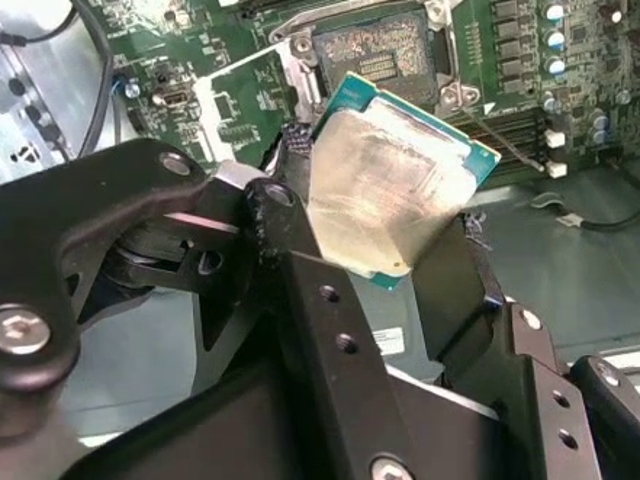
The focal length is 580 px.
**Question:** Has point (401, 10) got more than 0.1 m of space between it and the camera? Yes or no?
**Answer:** yes

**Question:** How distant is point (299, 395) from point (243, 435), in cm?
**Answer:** about 0.9 cm

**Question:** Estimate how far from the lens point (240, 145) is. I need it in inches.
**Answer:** about 13.3 in

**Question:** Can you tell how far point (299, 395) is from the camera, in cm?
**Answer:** about 7.3 cm

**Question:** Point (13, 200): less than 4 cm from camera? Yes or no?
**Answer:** no

